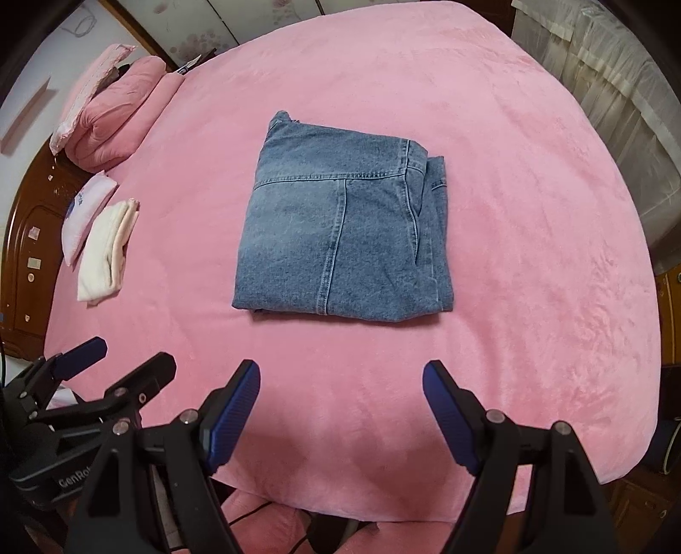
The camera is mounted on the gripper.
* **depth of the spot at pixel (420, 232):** 12.4 in.
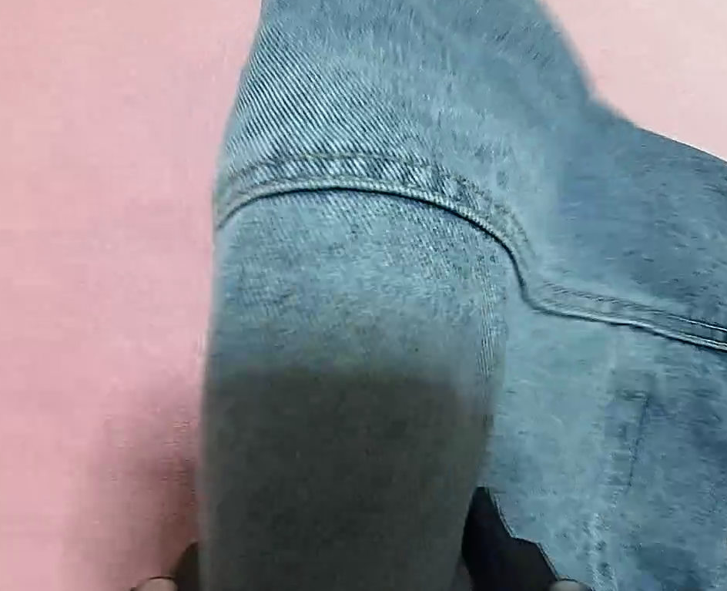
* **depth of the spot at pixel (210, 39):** 8.7 in.
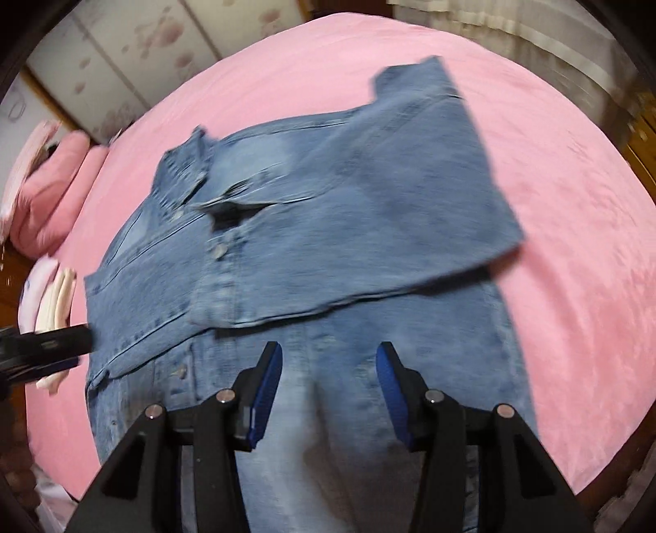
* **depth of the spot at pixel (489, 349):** 5.5 in.
